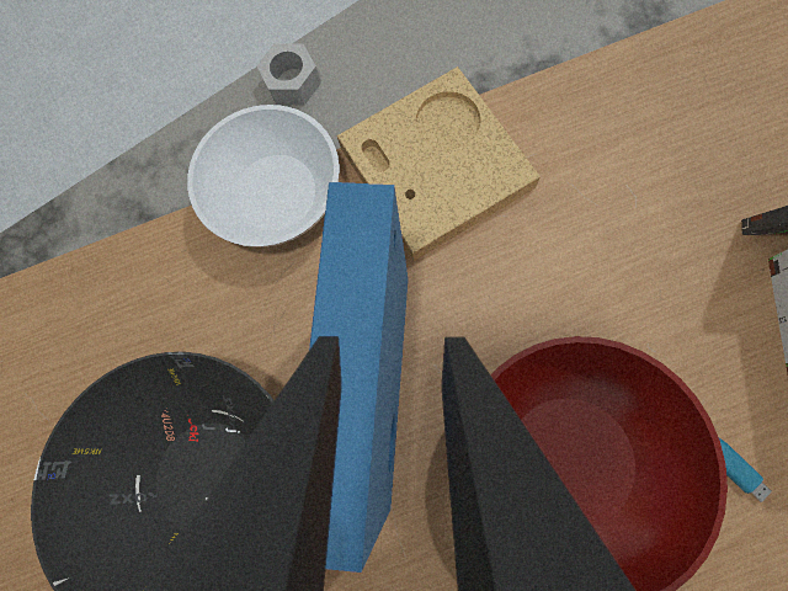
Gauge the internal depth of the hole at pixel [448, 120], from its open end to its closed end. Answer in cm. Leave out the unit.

0.5

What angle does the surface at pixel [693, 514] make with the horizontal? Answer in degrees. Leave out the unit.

65

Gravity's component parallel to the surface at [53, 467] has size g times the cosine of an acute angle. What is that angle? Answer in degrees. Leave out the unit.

18

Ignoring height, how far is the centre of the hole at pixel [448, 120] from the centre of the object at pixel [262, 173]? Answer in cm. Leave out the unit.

11.0

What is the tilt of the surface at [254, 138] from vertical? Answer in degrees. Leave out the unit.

37

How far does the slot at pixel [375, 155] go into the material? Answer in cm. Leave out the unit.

0.8

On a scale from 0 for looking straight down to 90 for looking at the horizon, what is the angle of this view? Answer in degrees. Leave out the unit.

14

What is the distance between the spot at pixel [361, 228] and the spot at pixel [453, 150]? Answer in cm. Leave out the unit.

14.5

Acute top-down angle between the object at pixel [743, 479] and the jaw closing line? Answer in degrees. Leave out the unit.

48

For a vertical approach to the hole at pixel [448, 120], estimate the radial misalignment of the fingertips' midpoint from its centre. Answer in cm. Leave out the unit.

16.3

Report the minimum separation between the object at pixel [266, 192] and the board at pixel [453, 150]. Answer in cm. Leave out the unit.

1.2

